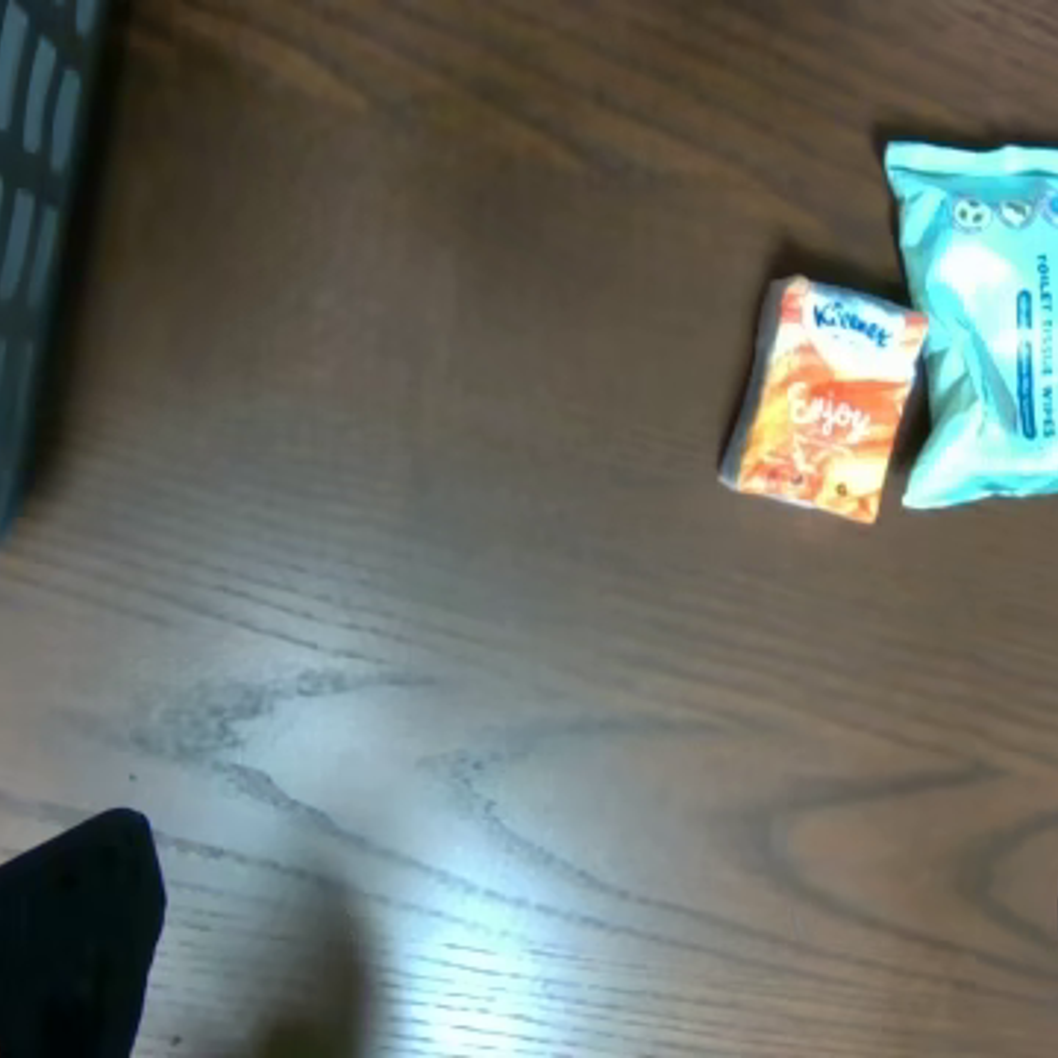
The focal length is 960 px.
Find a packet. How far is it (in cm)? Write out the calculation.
Pixel: (1000, 207)
Edges: (1006, 147), (1009, 494)
Size in pixels = sqrt((1009 - 1006)^2 + (494 - 147)^2) = 347 px
True size ≈ 11.9 cm
Depth = focal length * true size / size in pixels = 960 * 11.9 / 347 = 32.9 cm
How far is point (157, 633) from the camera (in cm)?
31.7
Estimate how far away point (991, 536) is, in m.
0.361
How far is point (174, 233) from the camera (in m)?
0.303
